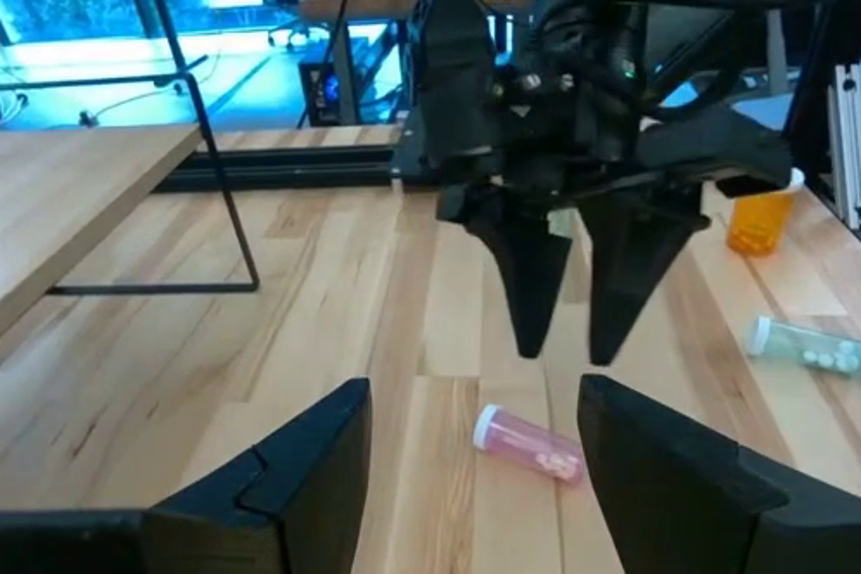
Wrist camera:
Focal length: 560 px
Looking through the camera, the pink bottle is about 321 millimeters away.
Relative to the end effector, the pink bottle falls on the right.
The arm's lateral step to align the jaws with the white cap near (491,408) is 30 millimeters to the right.
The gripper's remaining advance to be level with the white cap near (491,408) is 192 millimeters.
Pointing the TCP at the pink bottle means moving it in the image down.
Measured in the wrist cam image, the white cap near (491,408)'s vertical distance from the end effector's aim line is 115 millimeters down.
